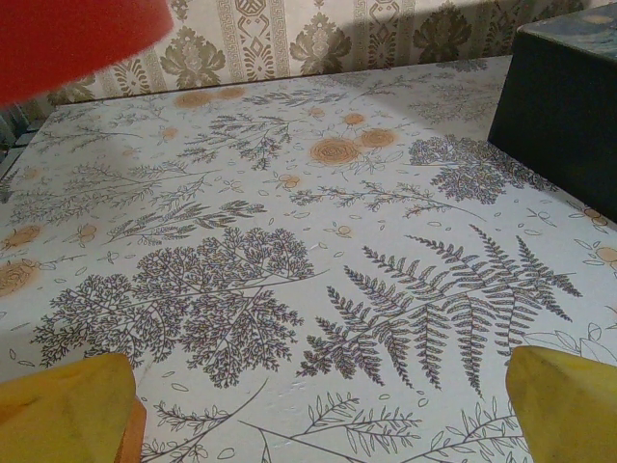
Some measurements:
[request] Estimate the distance from the camera to pixel (x=502, y=29). I need it in millimetres.
[reply] The distance from the camera to pixel (x=502, y=29) is 434 mm.
[request] Quick one: depth of pixel (x=390, y=151), in millimetres?
[reply] The distance from the camera to pixel (x=390, y=151) comes out to 309 mm.
[request] Distance between pixel (x=475, y=344) and pixel (x=390, y=151) please
I need it in millimetres.
[reply] The segment joining pixel (x=475, y=344) and pixel (x=390, y=151) has a length of 174 mm.
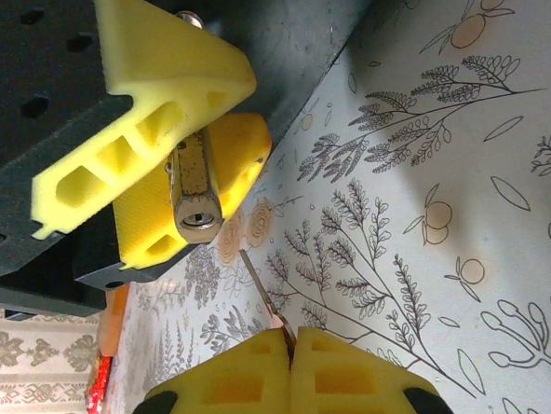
[request] Estimate the distance from the camera to pixel (x=295, y=131). I need it in millimetres.
[reply] The distance from the camera to pixel (x=295, y=131) is 201 mm.
[request] Quick one: depth of pixel (x=495, y=226), in millimetres?
[reply] The distance from the camera to pixel (x=495, y=226) comes out to 95 mm.
[request] Distance between pixel (x=453, y=187) and pixel (x=295, y=131) please
I need it in millimetres.
[reply] The segment joining pixel (x=453, y=187) and pixel (x=295, y=131) has a length of 109 mm.
